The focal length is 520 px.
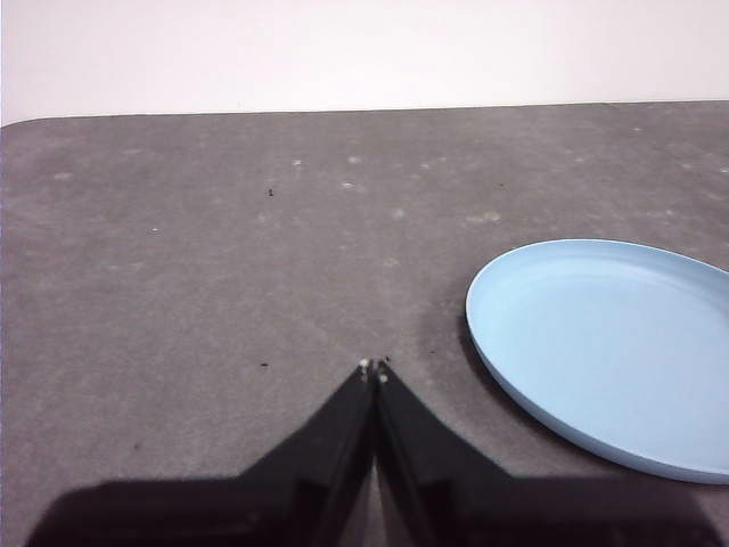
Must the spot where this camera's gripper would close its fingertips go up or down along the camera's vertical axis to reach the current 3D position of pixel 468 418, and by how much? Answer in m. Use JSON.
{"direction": "down", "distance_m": 0.050}

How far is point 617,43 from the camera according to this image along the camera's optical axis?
77.7cm

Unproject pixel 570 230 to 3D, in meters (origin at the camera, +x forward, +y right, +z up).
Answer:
(0.459, 0.174, 0.039)

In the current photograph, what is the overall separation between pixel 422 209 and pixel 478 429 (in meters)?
0.26

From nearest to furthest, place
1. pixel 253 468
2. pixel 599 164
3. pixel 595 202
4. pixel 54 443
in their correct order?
pixel 253 468
pixel 54 443
pixel 595 202
pixel 599 164

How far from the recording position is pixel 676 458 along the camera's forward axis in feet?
0.82

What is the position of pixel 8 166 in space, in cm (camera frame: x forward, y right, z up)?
(55.1, -38.8, 11.4)

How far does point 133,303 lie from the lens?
1.150ft

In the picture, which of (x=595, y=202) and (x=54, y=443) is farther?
(x=595, y=202)

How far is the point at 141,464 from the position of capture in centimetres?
24.6

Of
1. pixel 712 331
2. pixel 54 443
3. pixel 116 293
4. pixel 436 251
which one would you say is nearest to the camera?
pixel 54 443

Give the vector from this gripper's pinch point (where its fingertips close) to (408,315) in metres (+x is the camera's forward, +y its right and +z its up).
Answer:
(0.218, 0.024, -0.001)

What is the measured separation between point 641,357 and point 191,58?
2.135 feet

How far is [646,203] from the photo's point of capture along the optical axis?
1.681ft

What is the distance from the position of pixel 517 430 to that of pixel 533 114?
2.004 ft

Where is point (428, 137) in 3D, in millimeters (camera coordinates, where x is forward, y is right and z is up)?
(669, 72, 177)

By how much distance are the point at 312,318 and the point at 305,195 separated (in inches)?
7.83

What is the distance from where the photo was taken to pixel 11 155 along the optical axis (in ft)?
1.91

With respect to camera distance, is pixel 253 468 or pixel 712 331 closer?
pixel 253 468

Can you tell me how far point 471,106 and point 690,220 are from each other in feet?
1.31

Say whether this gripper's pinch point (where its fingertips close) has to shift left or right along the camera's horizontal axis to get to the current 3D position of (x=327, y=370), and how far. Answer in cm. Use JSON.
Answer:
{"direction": "left", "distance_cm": 2.7}

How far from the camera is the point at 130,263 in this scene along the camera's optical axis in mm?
393

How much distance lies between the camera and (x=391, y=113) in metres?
0.76

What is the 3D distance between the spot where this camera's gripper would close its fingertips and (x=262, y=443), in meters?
0.15

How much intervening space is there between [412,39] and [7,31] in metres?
0.52

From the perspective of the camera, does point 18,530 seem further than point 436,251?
No

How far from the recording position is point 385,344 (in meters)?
0.32
